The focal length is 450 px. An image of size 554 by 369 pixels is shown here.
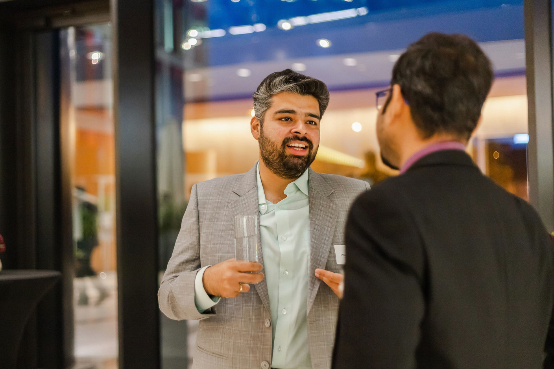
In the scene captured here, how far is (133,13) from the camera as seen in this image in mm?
2855

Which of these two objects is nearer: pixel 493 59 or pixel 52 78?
pixel 493 59

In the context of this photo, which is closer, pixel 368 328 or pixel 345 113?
pixel 368 328

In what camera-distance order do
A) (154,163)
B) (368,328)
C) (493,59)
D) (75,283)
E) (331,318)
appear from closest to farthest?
(368,328) → (331,318) → (493,59) → (154,163) → (75,283)

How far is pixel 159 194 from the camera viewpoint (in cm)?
297

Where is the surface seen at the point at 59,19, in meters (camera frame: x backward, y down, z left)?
(-3.30, -1.22, 1.61)

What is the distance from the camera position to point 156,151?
2.97 m

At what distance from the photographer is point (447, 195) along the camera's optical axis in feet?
2.82

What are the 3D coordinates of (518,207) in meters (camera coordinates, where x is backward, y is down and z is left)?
(-0.96, 0.05, -0.52)

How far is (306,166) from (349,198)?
9.6 inches

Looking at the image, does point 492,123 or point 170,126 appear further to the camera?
point 170,126

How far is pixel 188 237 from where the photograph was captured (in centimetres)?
170

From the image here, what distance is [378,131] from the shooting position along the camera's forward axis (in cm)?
99

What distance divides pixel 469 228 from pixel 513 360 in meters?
0.30

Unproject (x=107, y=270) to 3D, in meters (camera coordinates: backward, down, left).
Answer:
(-3.48, 0.67, 1.33)

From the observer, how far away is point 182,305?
1536 mm

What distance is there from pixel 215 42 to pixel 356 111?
1081 millimetres

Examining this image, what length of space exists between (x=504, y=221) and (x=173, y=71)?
2595 millimetres

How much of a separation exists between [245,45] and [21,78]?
68.9 inches

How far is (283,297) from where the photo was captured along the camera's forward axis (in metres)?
1.58

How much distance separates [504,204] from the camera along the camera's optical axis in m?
0.92

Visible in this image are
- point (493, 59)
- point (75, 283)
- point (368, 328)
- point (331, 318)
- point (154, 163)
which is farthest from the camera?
point (75, 283)

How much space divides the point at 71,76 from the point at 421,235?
342 cm
